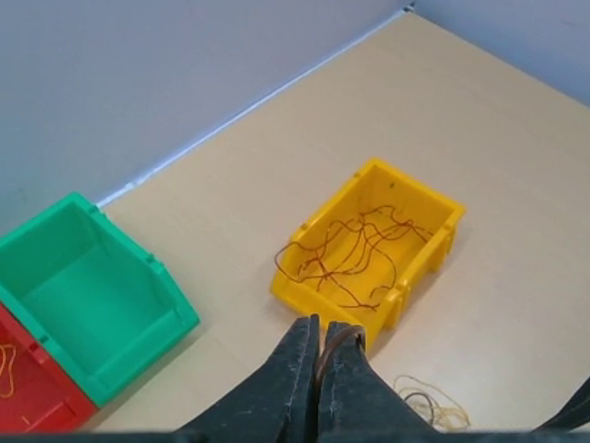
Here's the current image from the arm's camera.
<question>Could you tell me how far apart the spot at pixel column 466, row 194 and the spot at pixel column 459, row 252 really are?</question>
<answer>roughly 0.089 metres</answer>
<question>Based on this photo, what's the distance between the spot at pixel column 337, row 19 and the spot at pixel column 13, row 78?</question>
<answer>roughly 0.452 metres</answer>
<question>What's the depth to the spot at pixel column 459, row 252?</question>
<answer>roughly 0.628 metres</answer>
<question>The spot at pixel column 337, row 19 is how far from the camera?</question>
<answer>roughly 0.820 metres</answer>
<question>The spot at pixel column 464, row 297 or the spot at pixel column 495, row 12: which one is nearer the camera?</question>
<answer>the spot at pixel column 464, row 297</answer>
